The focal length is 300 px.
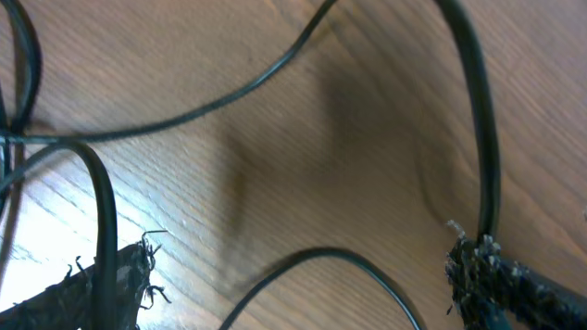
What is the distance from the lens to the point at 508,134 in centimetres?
24.2

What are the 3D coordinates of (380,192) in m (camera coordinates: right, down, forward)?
(0.061, 0.019, 0.211)

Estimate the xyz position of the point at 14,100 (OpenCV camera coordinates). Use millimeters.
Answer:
(-147, -34, 155)

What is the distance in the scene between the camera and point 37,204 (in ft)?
0.516

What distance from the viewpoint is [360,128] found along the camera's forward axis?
20.7cm

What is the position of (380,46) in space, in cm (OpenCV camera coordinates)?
(6.2, -8.4, 21.2)

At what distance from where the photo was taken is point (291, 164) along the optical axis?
0.194 m

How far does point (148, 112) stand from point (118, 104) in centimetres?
1.7

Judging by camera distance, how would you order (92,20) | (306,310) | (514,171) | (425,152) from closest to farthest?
(92,20)
(306,310)
(425,152)
(514,171)

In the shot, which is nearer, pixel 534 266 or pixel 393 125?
pixel 393 125

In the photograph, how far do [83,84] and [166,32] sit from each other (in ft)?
0.178

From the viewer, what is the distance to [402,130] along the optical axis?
0.708ft

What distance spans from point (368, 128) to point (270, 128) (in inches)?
2.72

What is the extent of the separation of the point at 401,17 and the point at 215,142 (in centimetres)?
16.1

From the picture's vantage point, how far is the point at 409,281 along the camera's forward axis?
0.216 metres

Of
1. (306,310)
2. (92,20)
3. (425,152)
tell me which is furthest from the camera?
(425,152)

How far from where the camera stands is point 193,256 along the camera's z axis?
0.178 meters

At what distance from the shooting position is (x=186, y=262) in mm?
177

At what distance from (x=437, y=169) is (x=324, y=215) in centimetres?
9.5

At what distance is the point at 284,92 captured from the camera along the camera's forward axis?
0.193 meters

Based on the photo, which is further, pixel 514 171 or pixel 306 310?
pixel 514 171

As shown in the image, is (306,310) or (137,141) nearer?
(137,141)

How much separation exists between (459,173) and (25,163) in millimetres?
278
